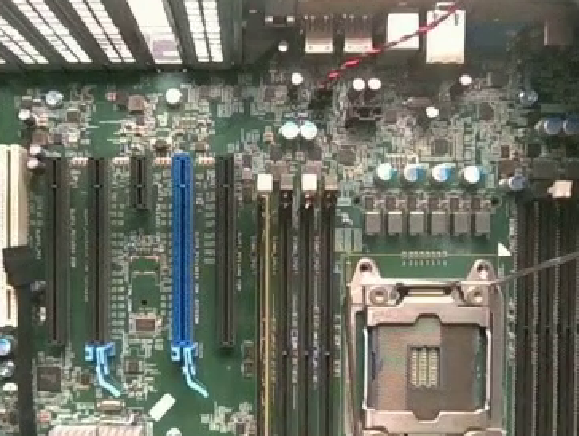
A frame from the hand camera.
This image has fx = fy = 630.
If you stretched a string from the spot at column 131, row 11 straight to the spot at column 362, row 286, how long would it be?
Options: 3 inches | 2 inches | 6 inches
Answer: 6 inches
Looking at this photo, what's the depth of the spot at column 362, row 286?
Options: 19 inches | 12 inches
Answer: 12 inches
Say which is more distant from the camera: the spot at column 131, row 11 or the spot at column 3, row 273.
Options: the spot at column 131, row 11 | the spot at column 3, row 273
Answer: the spot at column 3, row 273
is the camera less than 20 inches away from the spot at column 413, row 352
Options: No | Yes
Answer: Yes
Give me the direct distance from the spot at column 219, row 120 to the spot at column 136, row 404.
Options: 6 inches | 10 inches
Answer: 6 inches
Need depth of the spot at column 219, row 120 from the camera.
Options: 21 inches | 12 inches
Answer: 12 inches
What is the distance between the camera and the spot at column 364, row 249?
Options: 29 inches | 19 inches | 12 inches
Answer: 12 inches
